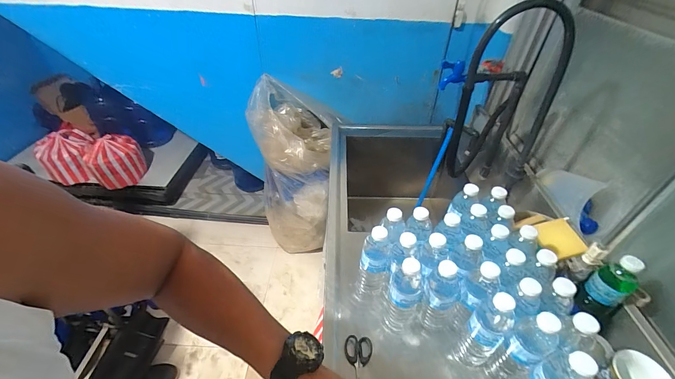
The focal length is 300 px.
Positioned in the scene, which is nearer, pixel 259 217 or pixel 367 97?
pixel 367 97

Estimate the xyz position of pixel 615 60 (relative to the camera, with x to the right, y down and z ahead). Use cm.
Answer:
(70.9, -32.8, 77.2)

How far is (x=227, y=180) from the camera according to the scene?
2.12m

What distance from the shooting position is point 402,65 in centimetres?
133.4

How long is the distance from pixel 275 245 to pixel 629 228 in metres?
1.53

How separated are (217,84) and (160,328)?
3.810 feet

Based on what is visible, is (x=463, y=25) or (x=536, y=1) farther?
(x=463, y=25)

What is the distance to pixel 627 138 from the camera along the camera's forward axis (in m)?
0.73

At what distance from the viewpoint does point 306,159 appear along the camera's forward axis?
4.252ft

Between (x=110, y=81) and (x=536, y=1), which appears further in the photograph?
(x=110, y=81)

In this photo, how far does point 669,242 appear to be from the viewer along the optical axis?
0.62 m

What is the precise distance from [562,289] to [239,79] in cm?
139.2

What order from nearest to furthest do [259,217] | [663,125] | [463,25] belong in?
1. [663,125]
2. [463,25]
3. [259,217]

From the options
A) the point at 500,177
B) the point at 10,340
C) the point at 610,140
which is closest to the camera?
the point at 10,340

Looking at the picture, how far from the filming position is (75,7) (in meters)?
1.32

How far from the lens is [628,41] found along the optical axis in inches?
28.57

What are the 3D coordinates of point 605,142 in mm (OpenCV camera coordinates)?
(696, -121, 785)

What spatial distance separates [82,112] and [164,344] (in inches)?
67.25

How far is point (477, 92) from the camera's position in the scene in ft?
3.84

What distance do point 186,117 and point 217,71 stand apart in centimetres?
31.8

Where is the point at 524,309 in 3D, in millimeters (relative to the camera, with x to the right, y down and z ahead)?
(327, 210, 530)

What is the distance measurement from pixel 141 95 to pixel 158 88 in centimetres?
9.6

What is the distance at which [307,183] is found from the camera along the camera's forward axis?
4.582ft
